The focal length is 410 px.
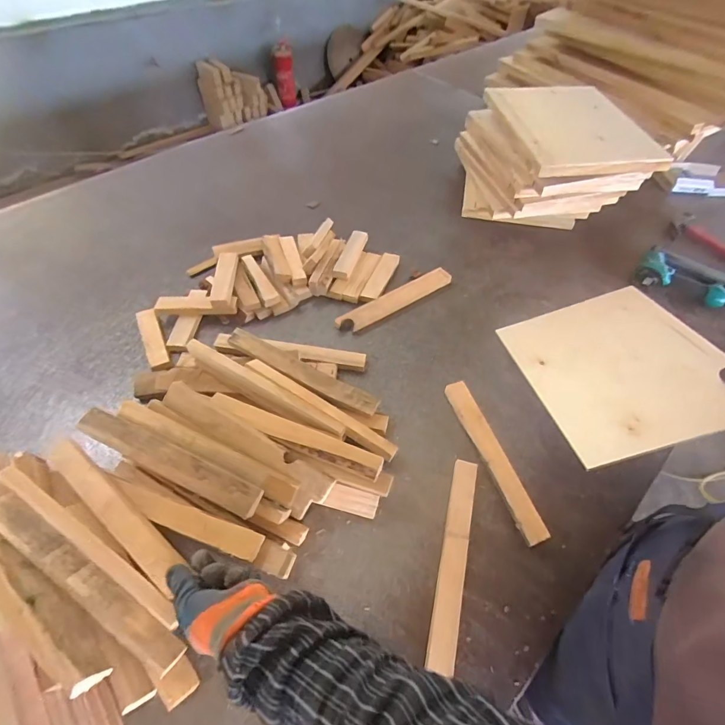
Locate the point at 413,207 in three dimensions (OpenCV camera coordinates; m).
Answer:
(0.138, -0.406, 1.087)

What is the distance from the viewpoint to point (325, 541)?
0.60m

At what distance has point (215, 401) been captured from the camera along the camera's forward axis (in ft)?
2.16

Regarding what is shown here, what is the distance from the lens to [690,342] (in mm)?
669

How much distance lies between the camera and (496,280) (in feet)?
3.09

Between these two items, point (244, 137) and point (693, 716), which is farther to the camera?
point (244, 137)

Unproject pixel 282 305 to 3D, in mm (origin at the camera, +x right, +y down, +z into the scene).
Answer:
(-161, -116, 867)

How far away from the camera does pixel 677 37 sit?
3.839ft

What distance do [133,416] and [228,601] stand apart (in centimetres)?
32.0

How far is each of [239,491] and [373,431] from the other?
8.74 inches

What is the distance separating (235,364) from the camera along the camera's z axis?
67.2cm

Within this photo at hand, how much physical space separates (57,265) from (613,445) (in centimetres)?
119.2

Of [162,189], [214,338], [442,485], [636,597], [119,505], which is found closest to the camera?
[636,597]

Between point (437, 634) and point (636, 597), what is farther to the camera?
point (437, 634)

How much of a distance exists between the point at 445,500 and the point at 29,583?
525mm

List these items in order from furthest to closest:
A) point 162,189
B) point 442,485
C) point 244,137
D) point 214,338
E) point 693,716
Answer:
point 244,137, point 162,189, point 214,338, point 442,485, point 693,716

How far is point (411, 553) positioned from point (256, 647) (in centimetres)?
26.7

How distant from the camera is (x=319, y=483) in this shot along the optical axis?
594 millimetres

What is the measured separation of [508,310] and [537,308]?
65 mm

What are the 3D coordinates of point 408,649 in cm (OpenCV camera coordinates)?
(6.1, 37.3, 52.4)

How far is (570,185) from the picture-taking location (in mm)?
859

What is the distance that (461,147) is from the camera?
112.5 cm

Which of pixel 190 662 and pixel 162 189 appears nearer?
pixel 190 662
